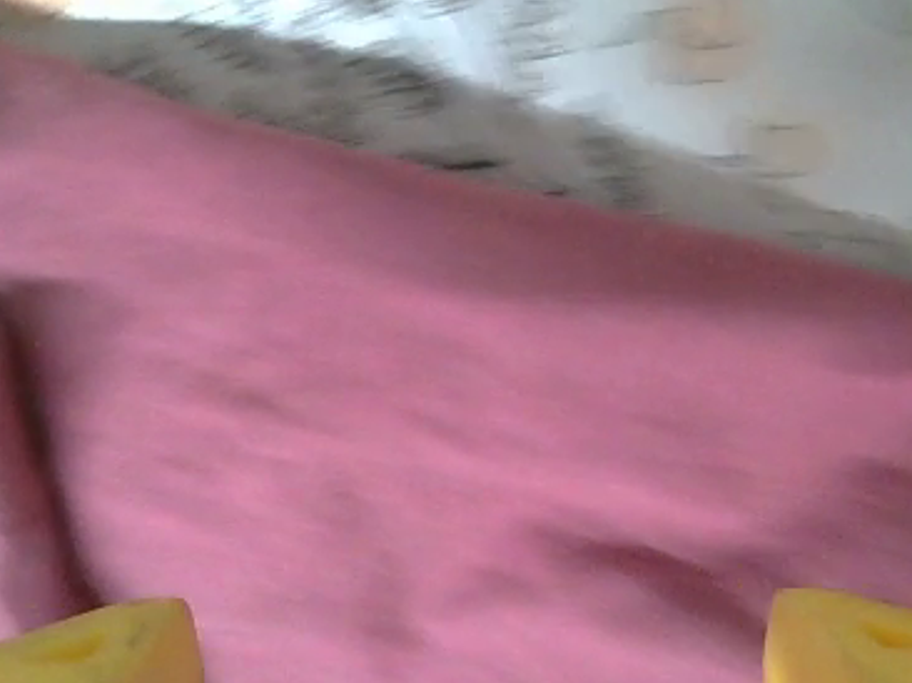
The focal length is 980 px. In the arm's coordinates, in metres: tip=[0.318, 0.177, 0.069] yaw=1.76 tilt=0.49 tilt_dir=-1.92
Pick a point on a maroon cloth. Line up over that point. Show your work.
Maroon cloth: at (489, 420)
Going straight down, the gripper lands at: (626, 450)
Offset right in the picture ≈ -0.021 m
Offset up in the picture ≈ 0.002 m
Picture right, in the arm's axes = (cos(yaw), sin(yaw)) = (cos(1.76), sin(1.76)) = (-0.188, 0.982)
Picture up, in the arm's axes = (-sin(yaw), cos(yaw)) = (-0.982, -0.188)
Move = offset right × picture right + offset up × picture up = -0.021 × (-0.188, 0.982) + 0.002 × (-0.982, -0.188) = (0.002, -0.021) m
Target = tip + move = (0.318, 0.177) + (0.002, -0.021) = (0.320, 0.156) m
Distance to move = √(0.002² + (-0.021)²) = 0.021 m
Lined up before moving (within 0.02 m)? 0.021 ≥ 0.02, so no
